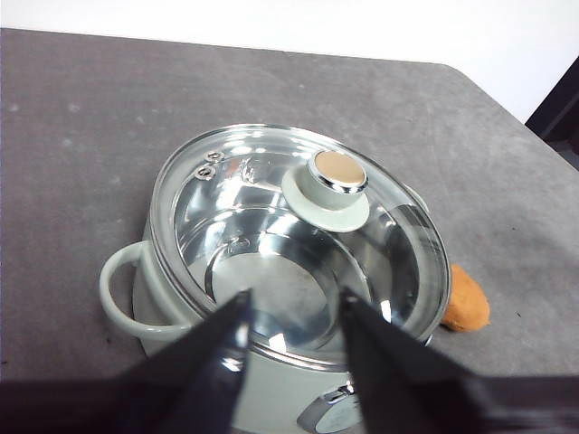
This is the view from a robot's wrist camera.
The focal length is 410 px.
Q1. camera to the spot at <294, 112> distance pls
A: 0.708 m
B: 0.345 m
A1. A

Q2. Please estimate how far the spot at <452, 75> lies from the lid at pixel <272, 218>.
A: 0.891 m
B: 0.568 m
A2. A

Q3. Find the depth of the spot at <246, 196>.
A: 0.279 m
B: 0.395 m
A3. B

